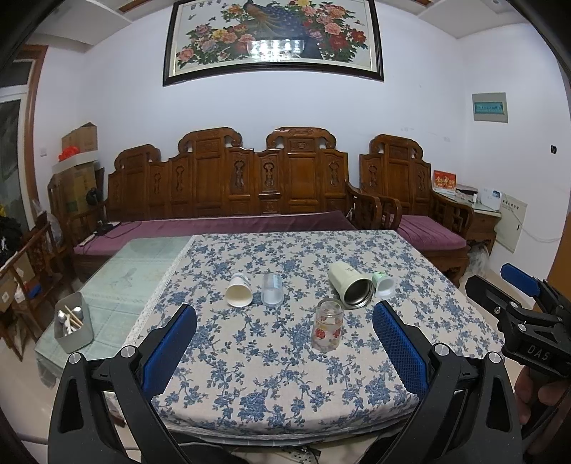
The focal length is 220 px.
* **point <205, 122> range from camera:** 143.8 centimetres
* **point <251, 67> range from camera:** 127.0 centimetres
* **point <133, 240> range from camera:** 94.9 centimetres
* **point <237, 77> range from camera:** 130.5 centimetres
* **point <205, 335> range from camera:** 45.5 centimetres
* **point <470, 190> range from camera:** 150.7 centimetres
